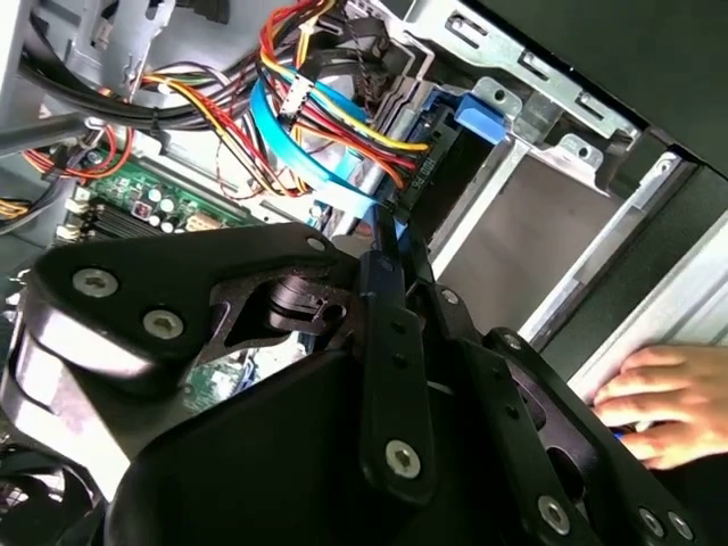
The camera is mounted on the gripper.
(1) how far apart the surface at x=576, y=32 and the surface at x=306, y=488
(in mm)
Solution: Looks like 135mm.
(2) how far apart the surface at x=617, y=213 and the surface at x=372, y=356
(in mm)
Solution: Looks like 118mm.
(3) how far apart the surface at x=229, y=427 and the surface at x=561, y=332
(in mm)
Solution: Looks like 137mm.
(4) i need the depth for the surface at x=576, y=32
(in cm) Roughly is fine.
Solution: It's about 13cm away.
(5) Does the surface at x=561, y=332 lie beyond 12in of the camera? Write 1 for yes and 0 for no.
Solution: 0
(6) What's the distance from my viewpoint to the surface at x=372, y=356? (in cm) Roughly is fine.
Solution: Estimated at 8cm.
